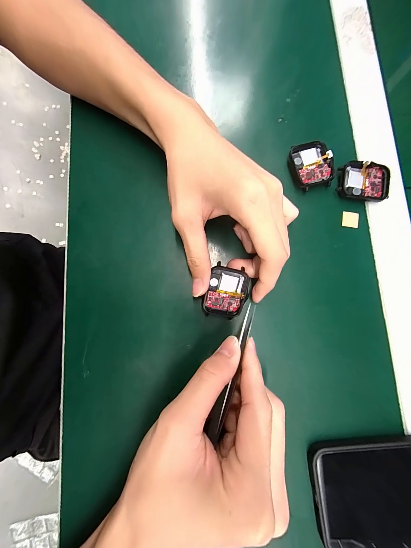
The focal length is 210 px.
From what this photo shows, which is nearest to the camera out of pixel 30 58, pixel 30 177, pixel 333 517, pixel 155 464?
pixel 155 464

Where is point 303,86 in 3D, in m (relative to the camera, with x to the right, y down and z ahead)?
(0.309, -0.587, 0.665)

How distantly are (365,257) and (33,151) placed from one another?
1453 millimetres

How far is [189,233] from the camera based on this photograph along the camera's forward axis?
16.9cm

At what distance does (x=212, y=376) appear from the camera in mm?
141

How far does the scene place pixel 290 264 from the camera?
0.222 metres

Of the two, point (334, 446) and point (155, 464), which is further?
point (334, 446)

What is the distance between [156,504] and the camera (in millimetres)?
118

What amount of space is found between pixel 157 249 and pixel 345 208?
0.190 metres

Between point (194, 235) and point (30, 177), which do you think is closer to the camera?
point (194, 235)

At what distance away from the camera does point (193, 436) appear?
0.420 feet

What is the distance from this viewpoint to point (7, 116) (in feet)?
3.583

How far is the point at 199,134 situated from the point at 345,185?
0.148 meters

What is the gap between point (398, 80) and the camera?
635 millimetres

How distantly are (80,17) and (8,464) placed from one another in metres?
1.336

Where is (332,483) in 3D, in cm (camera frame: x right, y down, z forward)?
(10.4, 17.1, 17.2)

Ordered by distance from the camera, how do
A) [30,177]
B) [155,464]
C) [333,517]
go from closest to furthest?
[155,464] → [333,517] → [30,177]

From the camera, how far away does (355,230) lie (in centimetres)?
20.7

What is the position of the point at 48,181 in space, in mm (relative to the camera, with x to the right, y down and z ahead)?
(-765, -451, 1035)

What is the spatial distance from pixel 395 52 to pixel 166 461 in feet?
3.355

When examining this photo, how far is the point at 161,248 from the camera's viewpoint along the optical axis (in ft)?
0.685

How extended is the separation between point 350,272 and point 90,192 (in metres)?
0.273

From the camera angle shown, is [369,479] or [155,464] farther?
[369,479]
